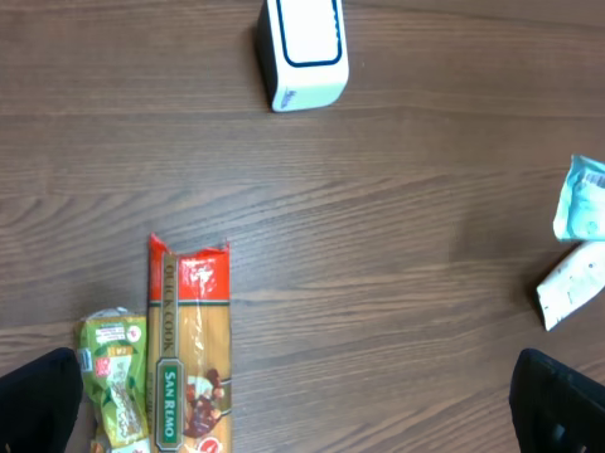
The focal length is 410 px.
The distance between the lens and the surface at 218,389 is 38.1 centimetres.
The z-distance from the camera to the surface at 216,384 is 38.0 centimetres.
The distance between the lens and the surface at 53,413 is 8.3 centimetres.
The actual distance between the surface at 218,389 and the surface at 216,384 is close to 0.6 centimetres.
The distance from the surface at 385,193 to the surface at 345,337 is 18.9 centimetres.
